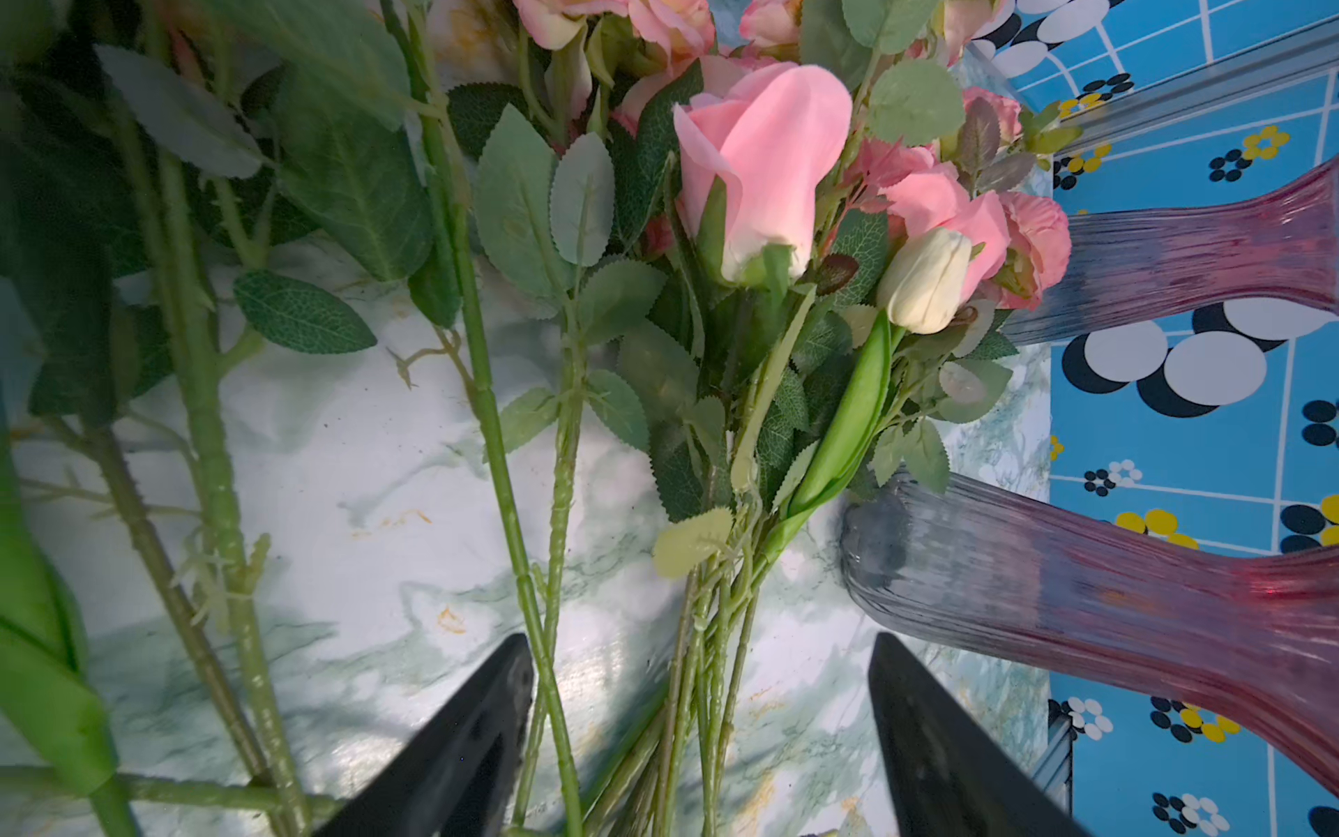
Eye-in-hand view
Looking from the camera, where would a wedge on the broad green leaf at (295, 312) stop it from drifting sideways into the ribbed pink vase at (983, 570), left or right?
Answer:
right
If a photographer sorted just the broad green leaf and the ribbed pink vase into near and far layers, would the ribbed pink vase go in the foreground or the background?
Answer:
the background
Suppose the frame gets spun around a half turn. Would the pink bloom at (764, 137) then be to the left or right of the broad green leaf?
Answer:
left
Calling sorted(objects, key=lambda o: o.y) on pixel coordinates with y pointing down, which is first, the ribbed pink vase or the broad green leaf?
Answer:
the broad green leaf
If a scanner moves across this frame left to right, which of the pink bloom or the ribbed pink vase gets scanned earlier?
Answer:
the pink bloom
